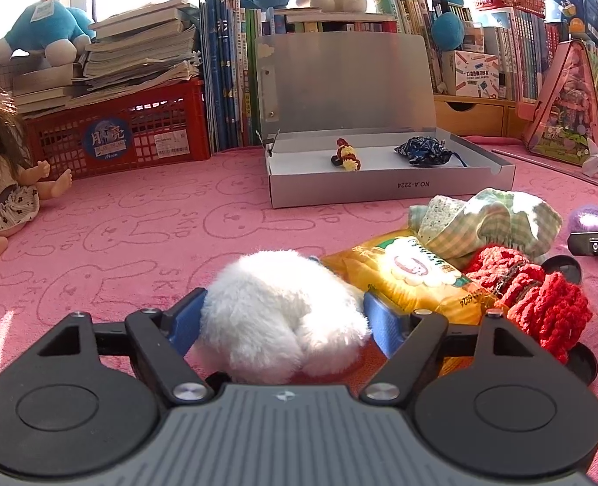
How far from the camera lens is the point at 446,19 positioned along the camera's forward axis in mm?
487

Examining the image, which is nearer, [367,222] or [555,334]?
[555,334]

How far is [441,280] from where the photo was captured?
13.7cm

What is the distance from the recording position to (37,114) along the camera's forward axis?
1.417 feet

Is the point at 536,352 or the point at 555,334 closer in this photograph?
the point at 536,352

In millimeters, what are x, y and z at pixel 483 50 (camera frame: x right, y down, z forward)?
(396, -394, 517)

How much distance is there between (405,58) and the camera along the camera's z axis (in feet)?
1.652

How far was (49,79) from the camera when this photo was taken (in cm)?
40.4

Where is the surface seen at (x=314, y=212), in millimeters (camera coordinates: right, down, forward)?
(15, -30, 319)

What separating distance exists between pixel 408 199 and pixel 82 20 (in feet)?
2.244

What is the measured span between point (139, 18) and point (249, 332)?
542mm

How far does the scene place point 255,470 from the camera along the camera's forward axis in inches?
1.65

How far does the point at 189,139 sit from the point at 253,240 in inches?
13.02

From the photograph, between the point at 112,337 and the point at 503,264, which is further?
the point at 503,264

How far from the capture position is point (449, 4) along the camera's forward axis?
508 millimetres

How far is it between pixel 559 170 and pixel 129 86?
0.738 meters

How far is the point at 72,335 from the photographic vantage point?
7.7 centimetres
